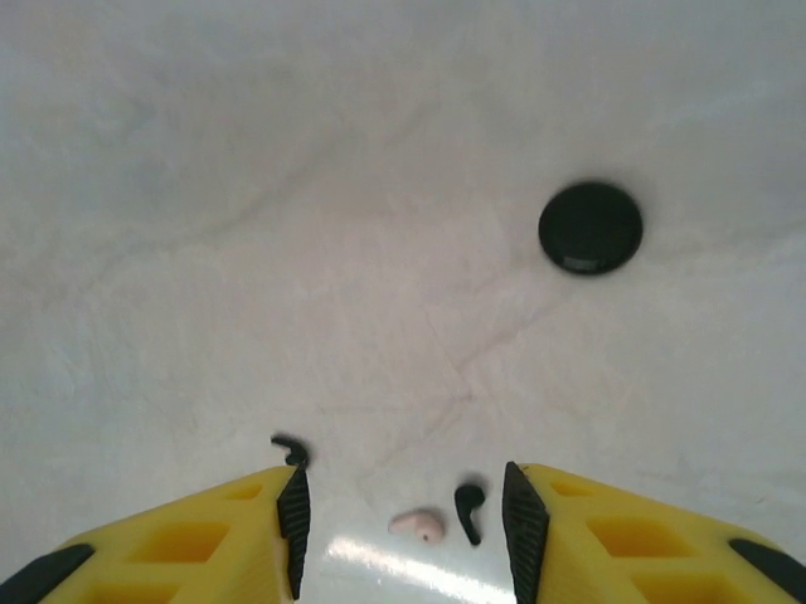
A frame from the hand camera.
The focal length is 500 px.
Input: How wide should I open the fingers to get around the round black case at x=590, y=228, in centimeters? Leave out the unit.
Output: 4.8
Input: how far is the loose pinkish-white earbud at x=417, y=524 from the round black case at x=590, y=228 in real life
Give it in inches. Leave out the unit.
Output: 7.3
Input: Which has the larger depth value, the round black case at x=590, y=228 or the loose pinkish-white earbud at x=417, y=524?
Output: loose pinkish-white earbud
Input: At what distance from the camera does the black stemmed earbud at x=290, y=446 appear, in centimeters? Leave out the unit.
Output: 31.6
